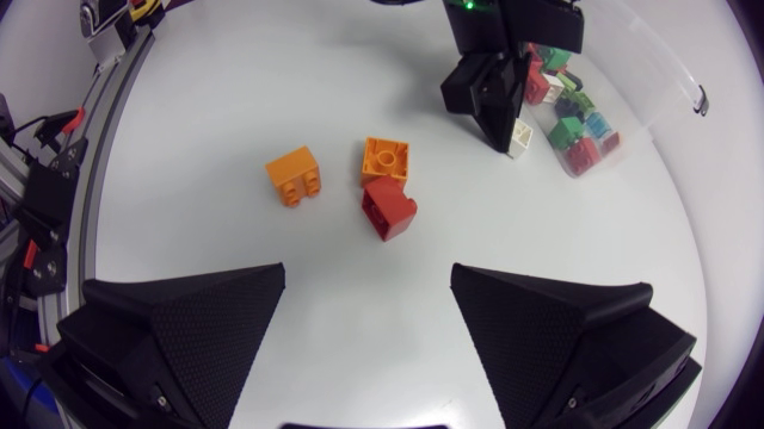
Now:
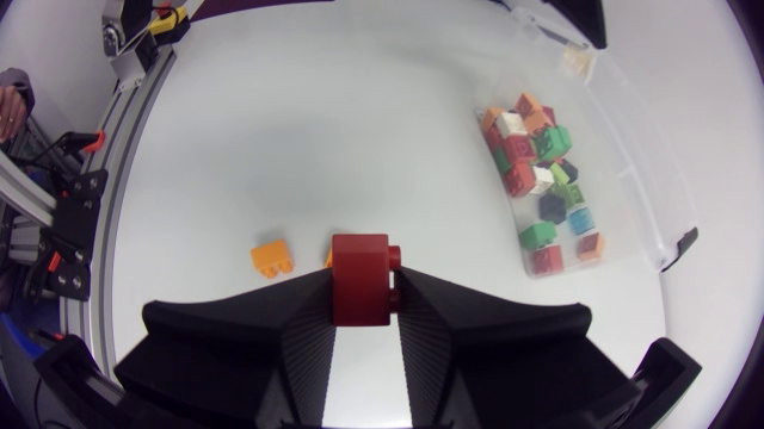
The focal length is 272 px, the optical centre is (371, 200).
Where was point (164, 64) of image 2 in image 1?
[143, 44]
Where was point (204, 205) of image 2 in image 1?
[200, 149]
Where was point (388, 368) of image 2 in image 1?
hidden
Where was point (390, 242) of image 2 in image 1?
[425, 150]
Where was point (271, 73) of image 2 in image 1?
[259, 29]
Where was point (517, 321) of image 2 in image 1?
on the gripper
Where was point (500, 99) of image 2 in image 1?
hidden
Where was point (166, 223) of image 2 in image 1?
[155, 179]
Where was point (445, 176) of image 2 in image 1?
hidden
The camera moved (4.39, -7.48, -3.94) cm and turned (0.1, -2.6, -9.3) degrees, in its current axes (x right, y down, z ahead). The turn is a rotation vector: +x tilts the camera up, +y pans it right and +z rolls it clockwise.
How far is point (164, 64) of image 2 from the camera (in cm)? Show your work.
Same point in image 1: (143, 44)
Lens distortion: too large to triangulate
Depth ≈ 31.8 cm
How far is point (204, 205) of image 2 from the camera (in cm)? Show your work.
Same point in image 1: (200, 149)
Lens distortion: too large to triangulate
Depth ≈ 25.3 cm
